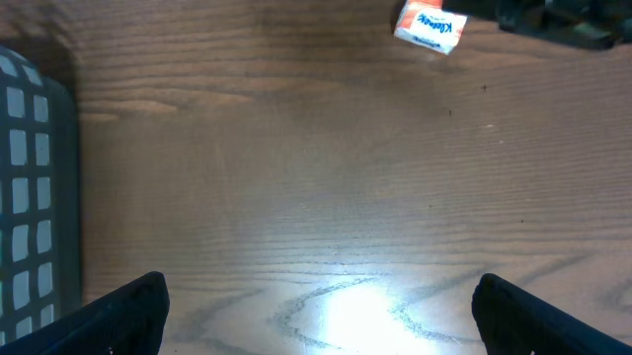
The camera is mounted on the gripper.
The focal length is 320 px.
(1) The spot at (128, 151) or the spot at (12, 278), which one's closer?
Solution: the spot at (12, 278)
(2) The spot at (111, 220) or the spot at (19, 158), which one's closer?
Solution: the spot at (19, 158)
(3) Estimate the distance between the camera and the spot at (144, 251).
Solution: 0.321 m
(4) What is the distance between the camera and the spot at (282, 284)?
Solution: 0.313 m
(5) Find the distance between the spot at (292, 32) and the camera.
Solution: 0.304 m
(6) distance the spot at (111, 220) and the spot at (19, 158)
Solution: 0.100 m
